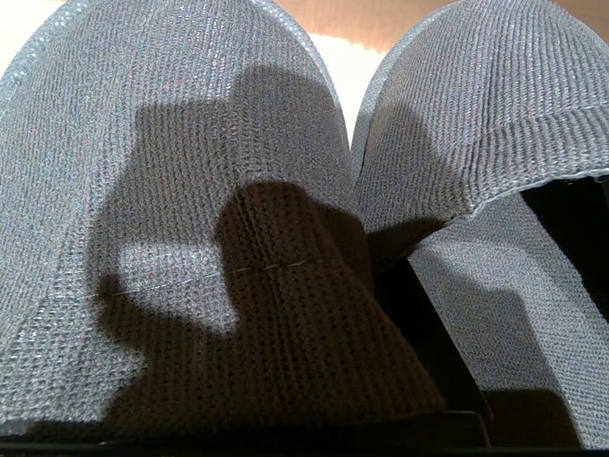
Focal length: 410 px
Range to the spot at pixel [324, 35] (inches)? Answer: 19.3 in
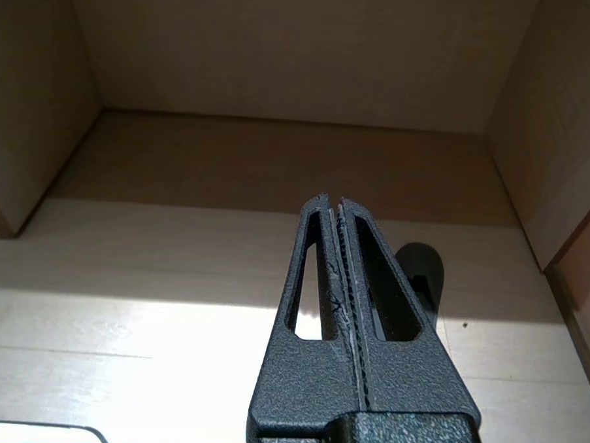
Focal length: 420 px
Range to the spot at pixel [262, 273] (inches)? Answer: 35.3 in
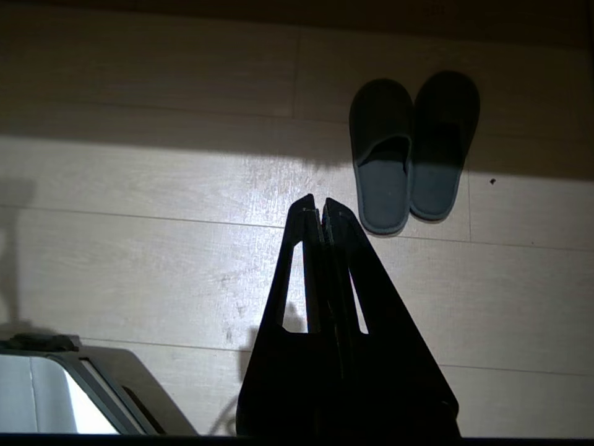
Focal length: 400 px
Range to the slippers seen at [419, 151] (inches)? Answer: 26.1 in
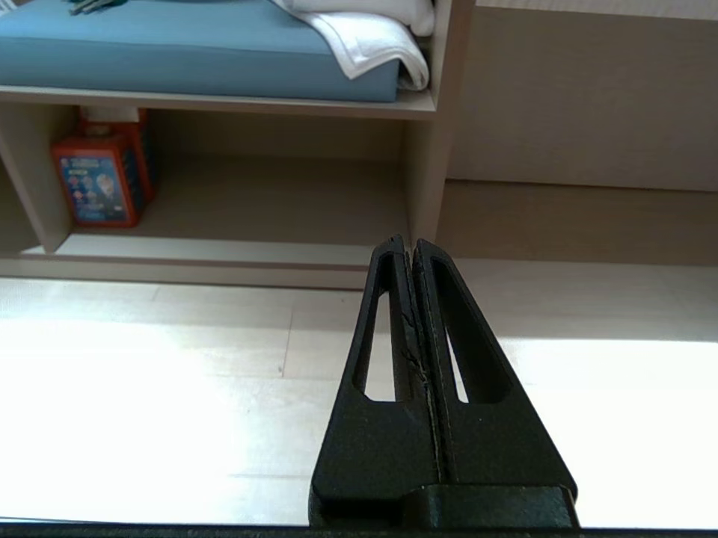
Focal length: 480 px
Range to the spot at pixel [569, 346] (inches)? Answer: 39.2 in
